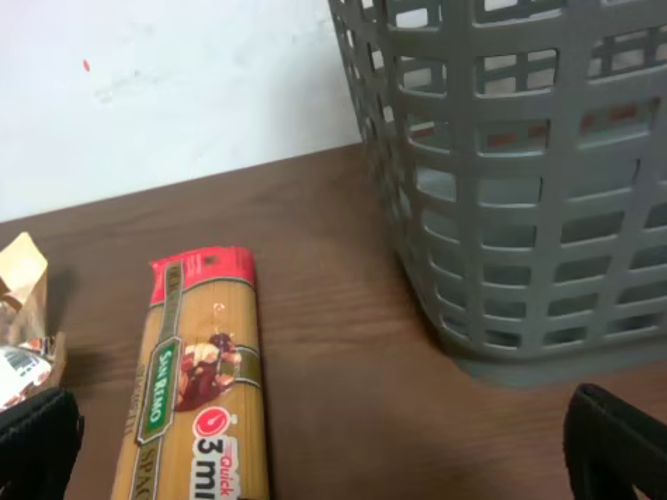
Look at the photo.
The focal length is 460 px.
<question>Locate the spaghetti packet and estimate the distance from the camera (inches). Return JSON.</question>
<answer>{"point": [195, 379], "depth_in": 11}</answer>
